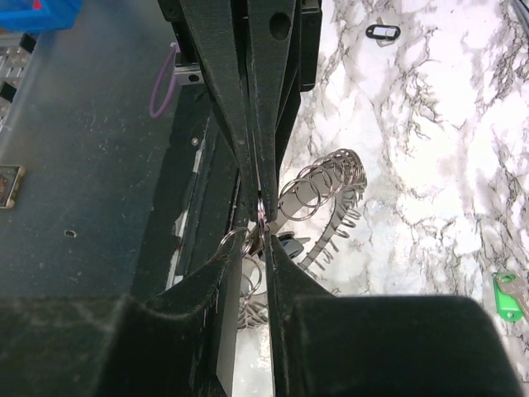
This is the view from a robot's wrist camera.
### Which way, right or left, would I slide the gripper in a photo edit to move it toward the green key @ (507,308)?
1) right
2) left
1

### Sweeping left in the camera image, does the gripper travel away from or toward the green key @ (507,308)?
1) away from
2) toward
1

